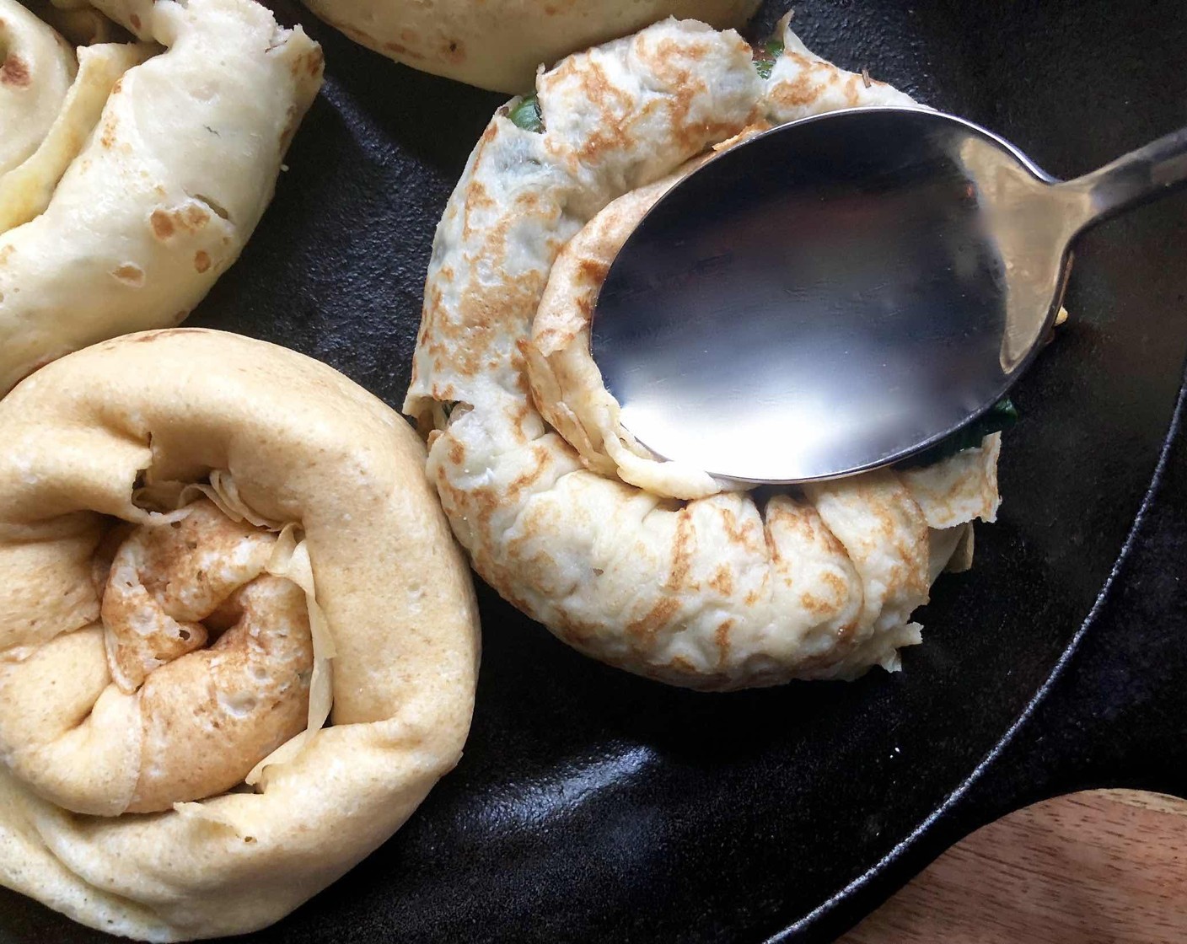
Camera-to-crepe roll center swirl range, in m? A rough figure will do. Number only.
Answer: 0.19
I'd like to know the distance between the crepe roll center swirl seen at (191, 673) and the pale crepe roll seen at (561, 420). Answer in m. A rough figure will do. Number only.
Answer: 0.07
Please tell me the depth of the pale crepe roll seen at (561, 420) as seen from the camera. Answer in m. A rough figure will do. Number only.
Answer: 0.19
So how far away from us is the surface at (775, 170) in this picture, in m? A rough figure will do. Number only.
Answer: 0.19
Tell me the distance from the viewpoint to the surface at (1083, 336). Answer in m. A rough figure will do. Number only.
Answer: 0.21
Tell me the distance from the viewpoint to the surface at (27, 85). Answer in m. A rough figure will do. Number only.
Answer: 0.20
